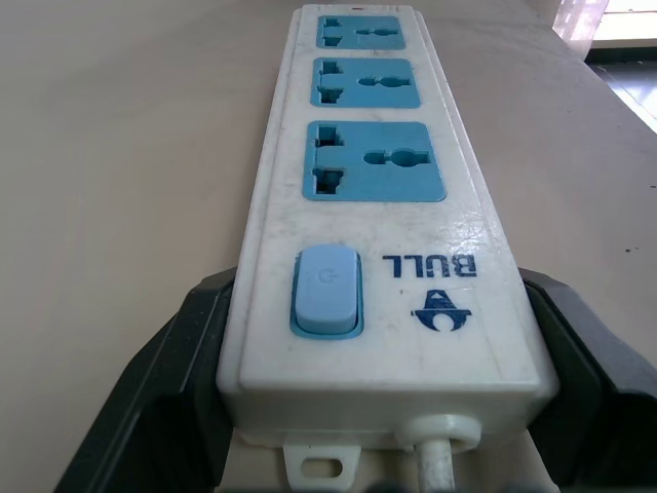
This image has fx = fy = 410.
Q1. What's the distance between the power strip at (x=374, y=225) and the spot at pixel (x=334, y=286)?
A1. 2.0 cm.

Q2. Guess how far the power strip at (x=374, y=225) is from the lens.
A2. 8.4 cm.

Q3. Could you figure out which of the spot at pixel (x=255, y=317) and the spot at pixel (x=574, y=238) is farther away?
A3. The spot at pixel (x=574, y=238).

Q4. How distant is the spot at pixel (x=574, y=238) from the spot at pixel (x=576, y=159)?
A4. 4.4 cm.

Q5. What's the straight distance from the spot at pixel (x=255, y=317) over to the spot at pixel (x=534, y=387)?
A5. 4.6 cm.

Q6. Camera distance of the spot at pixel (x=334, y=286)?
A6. 7.1 cm.

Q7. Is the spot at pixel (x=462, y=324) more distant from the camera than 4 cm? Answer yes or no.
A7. Yes.

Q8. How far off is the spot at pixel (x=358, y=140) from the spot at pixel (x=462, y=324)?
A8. 5.6 cm.

